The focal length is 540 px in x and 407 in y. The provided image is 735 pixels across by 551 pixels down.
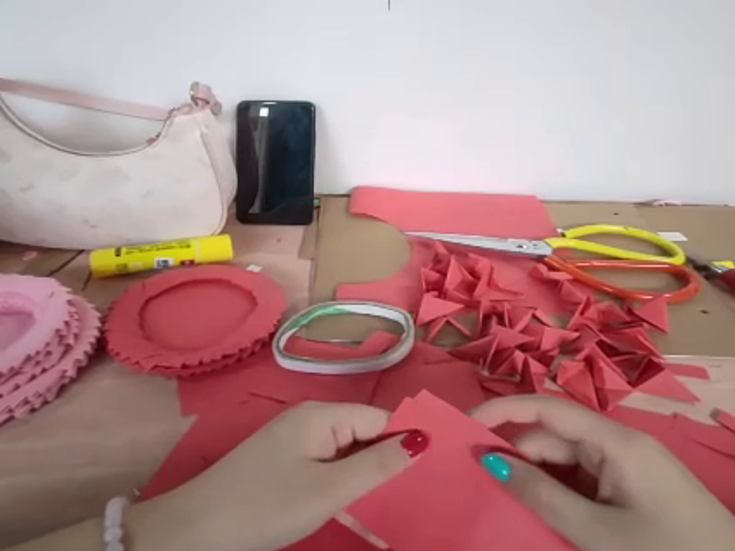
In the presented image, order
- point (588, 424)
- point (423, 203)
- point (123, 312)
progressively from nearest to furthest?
point (588, 424)
point (123, 312)
point (423, 203)

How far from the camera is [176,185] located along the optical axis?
445 mm

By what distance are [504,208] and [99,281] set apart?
0.386m

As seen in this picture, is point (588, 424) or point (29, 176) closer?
point (588, 424)

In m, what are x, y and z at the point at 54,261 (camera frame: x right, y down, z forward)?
(-0.278, -0.016, 0.479)

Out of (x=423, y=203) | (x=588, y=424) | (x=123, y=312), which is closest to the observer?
(x=588, y=424)

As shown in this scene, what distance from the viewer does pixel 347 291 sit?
17.72 inches

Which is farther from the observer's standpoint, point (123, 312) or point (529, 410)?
point (123, 312)

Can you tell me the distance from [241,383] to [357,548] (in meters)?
0.132

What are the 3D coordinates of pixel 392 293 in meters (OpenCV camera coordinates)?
(0.018, 0.016, 0.448)

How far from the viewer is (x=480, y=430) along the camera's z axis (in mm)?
288

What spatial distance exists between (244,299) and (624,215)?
39.4cm

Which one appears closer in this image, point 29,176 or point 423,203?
point 29,176

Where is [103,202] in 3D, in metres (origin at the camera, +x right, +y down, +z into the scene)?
(-0.228, -0.081, 0.451)

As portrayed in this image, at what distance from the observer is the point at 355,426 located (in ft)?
0.942

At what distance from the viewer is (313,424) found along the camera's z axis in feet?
0.911

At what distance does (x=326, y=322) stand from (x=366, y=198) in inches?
7.90

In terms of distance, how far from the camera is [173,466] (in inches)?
12.95

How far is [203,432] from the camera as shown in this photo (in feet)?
1.140

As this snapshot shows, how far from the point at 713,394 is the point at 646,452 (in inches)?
6.66

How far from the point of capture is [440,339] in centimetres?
40.9

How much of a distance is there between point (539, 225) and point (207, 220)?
31.2cm

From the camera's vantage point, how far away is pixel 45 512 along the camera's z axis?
1.013 feet
